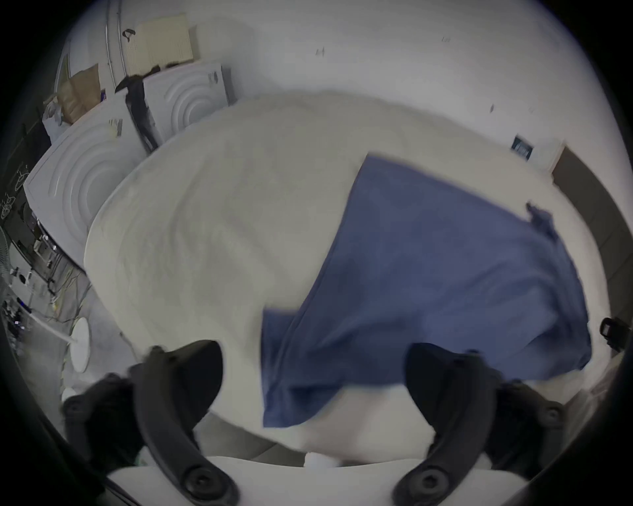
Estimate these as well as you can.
**distance camera the surface at 250,410
[a] 11 cm [b] 24 cm**
a

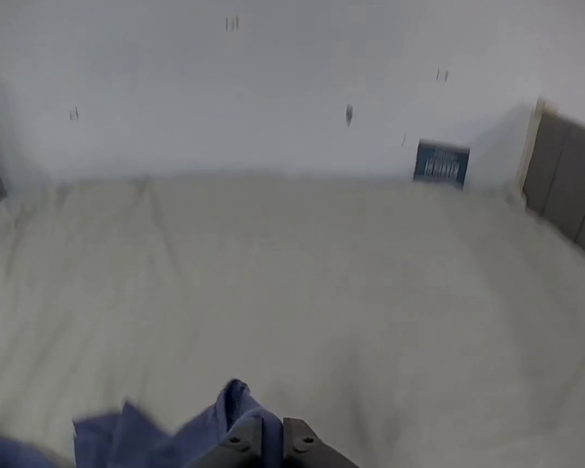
**distance camera the surface at 331,63
[a] 83 cm [b] 22 cm [c] 43 cm [d] 159 cm**
a

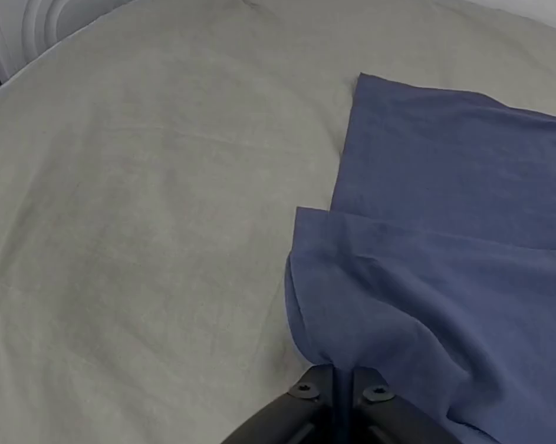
**distance camera the surface at 466,405
[a] 7 cm [b] 13 cm**
b

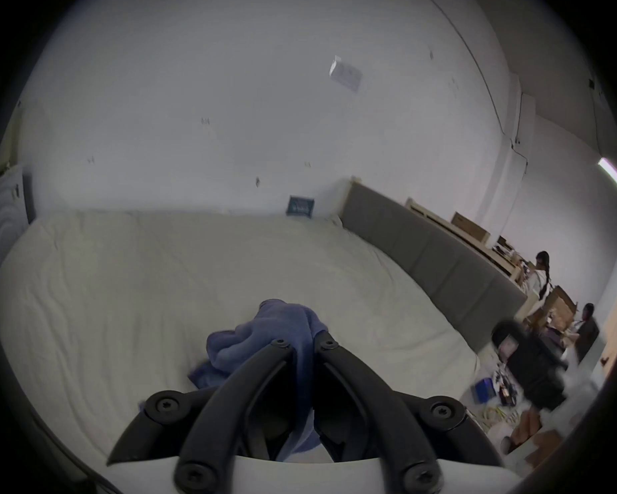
**distance camera the surface at 172,275
[a] 45 cm [b] 66 cm [c] 31 cm**
a

